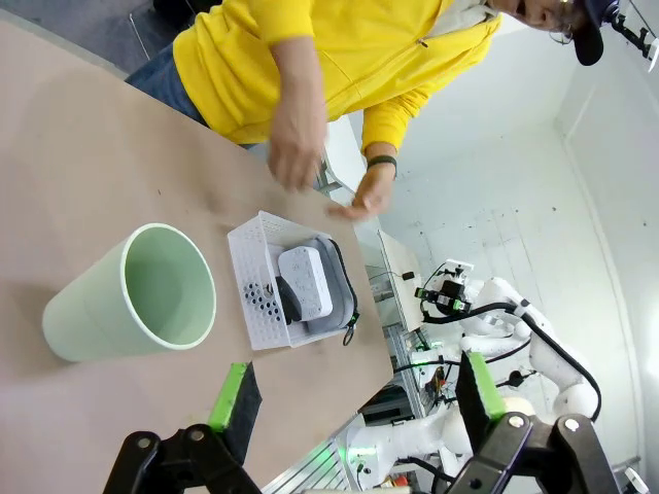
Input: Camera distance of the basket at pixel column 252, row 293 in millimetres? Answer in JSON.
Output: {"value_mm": 554}
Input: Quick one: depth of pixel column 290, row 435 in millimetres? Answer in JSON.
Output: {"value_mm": 559}
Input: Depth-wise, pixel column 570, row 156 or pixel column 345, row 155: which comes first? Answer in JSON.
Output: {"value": "pixel column 345, row 155"}
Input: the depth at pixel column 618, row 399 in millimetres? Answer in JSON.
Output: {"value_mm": 2654}
